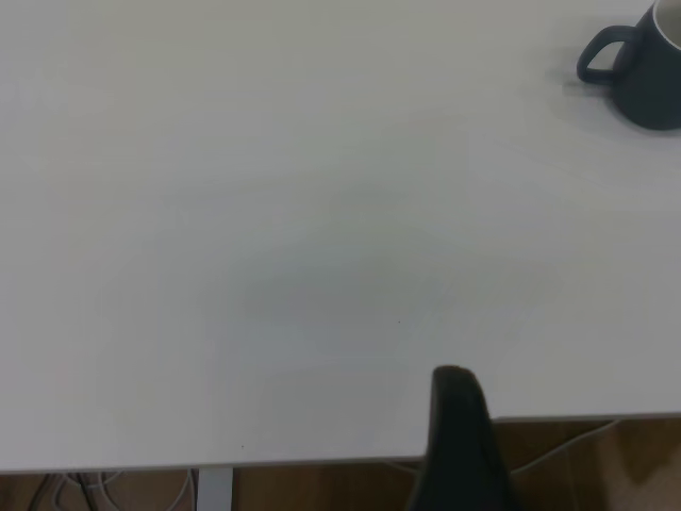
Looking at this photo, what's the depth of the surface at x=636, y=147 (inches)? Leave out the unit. 21.9
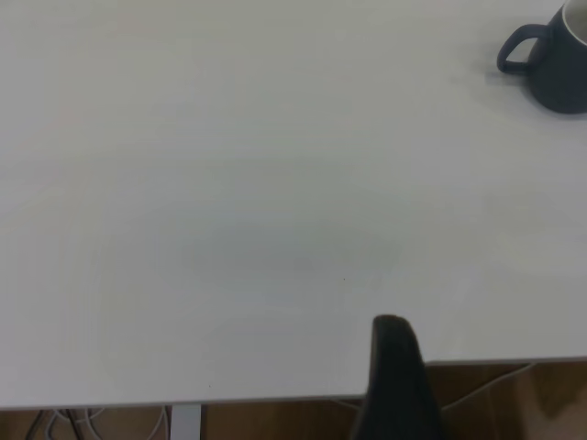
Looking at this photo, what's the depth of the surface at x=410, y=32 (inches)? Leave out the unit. 23.9
